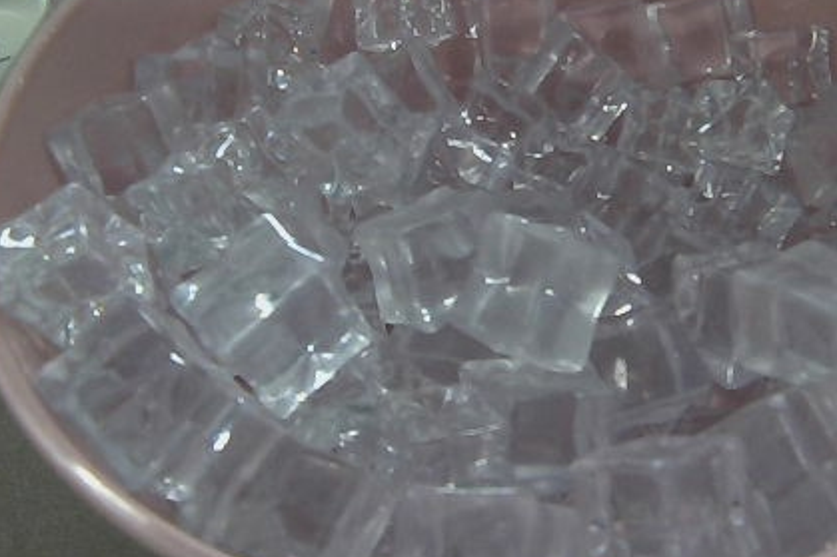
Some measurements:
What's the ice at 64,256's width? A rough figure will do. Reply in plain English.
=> The span of the ice at 64,256 from edge to edge is 3 centimeters.
